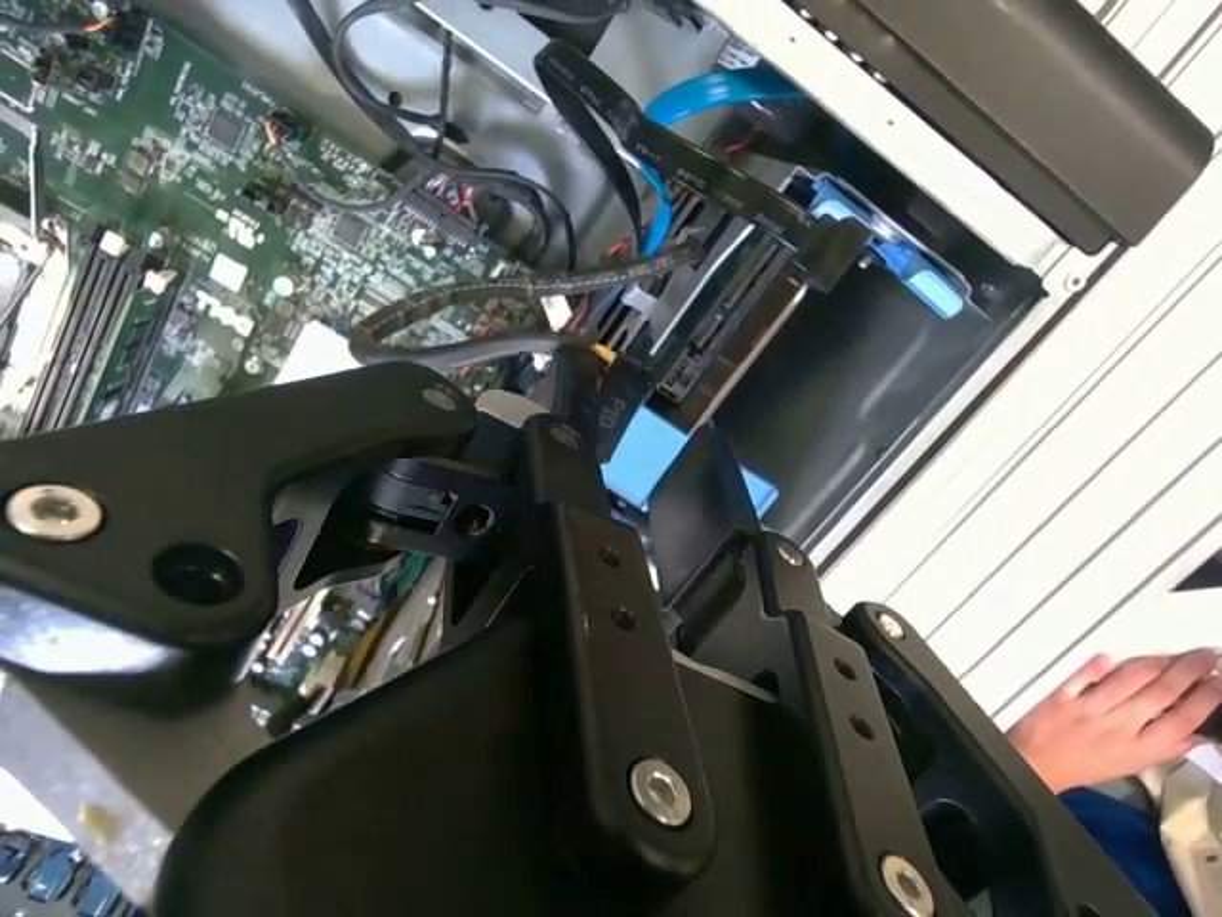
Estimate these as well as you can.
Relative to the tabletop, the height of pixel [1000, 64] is 166 millimeters.
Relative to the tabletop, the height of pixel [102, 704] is 297 millimeters.
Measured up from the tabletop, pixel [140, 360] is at 20 millimeters.
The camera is 345 millimeters above the tabletop.
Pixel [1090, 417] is 0 millimeters above the tabletop.
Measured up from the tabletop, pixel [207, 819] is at 307 millimeters.
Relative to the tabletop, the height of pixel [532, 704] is 286 millimeters.
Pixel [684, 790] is 298 millimeters above the tabletop.
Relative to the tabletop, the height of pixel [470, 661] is 283 millimeters.
